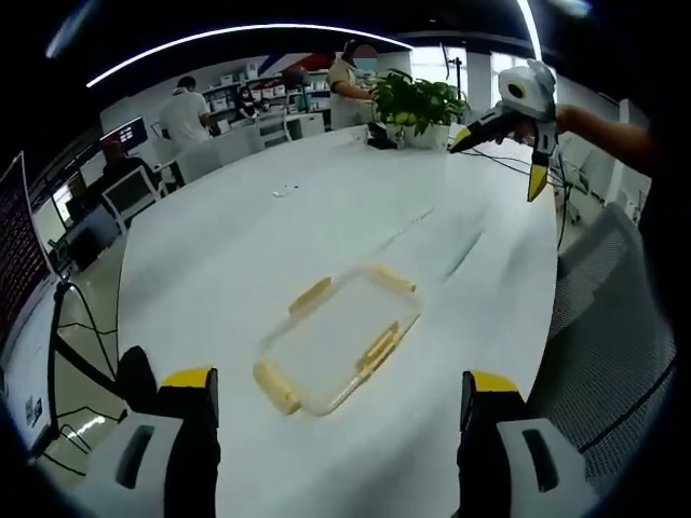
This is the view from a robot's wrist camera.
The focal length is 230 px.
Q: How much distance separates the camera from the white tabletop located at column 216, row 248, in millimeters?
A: 377 millimeters
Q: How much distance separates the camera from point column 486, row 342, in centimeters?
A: 20.5 centimeters
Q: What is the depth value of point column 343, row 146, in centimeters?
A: 84.2 centimeters
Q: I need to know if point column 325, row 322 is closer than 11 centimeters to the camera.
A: no
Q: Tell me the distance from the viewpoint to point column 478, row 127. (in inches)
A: 9.2 inches
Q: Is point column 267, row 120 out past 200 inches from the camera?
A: no
